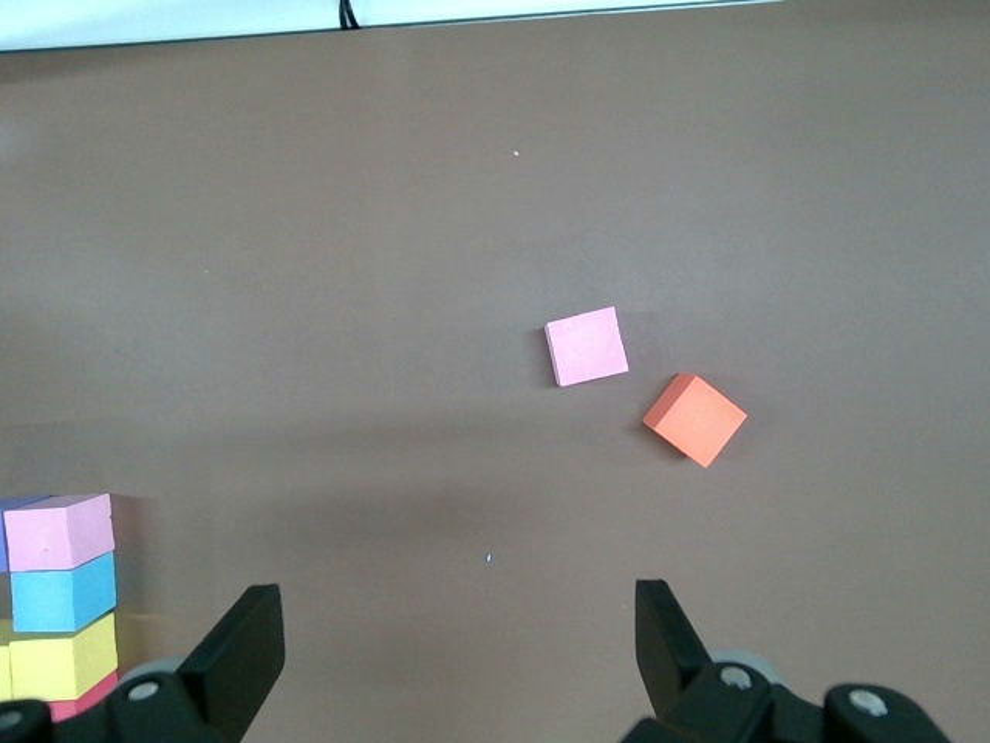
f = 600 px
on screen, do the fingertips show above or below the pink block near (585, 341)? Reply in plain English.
The fingertips appear below the pink block near (585, 341) in the image.
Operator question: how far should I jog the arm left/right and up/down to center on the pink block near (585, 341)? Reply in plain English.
3.7 inches right and 1.8 inches up, roughly.
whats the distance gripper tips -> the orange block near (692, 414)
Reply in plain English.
Roughly 16.5 inches.
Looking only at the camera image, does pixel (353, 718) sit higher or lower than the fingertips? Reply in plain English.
Pixel (353, 718) is lower in the camera image.
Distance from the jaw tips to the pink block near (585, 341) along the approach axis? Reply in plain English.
15.2 inches.
